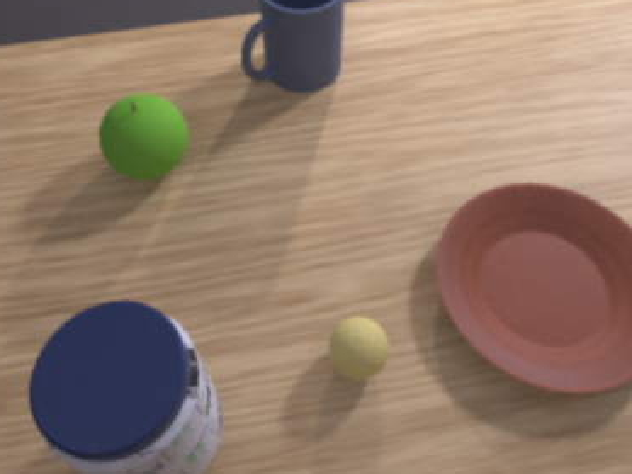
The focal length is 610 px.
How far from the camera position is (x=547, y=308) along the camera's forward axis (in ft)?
1.567

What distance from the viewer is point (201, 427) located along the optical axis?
1.199 ft

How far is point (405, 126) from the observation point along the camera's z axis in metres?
0.568

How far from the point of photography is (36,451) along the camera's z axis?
1.413ft

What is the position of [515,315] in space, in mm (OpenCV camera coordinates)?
(152, 58, 475)

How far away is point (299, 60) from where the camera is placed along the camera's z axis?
0.547m

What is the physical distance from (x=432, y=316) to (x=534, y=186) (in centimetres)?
14.4

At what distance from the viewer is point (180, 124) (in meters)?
0.506

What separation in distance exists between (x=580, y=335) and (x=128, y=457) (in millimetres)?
330

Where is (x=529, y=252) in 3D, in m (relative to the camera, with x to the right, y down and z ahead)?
(0.174, 0.011, 0.500)

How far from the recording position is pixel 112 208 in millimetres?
523

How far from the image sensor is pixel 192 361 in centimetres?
34.4

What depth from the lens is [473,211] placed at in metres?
0.502

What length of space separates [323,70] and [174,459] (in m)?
0.366

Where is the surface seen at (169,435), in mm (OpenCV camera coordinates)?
(-76, 101, 326)
